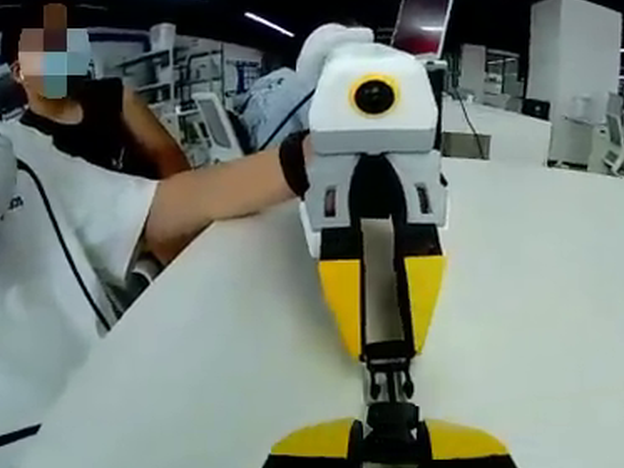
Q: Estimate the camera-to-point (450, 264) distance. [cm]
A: 25.1 cm
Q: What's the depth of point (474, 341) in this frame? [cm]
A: 17.2 cm
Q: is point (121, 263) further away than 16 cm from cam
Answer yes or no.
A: Yes
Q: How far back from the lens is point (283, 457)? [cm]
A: 8.4 cm
